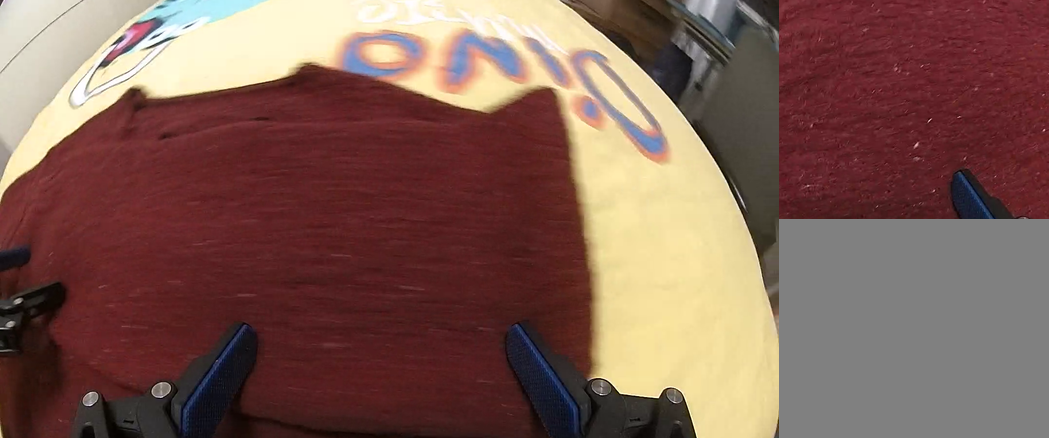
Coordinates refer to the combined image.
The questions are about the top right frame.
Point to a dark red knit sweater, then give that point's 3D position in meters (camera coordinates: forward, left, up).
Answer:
[867, 80], at (0.110, 0.022, 0.013)

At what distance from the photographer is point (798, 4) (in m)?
0.11

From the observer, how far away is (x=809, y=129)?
0.10 meters

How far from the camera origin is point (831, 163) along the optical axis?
0.313 ft

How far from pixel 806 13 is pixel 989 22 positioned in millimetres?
112

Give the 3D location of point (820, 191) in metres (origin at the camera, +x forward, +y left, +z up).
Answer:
(0.091, 0.038, -0.035)

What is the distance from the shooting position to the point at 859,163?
0.323 ft

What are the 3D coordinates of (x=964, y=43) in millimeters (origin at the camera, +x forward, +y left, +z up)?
(130, -30, 37)

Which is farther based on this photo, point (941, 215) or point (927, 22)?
point (927, 22)

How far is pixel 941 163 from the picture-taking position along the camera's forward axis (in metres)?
0.11

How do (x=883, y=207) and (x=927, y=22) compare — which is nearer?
(x=883, y=207)

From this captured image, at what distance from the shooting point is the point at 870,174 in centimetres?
9.8

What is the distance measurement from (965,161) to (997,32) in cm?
8.5

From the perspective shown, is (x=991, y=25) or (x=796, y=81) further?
(x=991, y=25)

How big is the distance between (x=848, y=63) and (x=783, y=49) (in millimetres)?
34

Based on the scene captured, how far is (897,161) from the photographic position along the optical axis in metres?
0.10

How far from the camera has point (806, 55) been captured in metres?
0.10
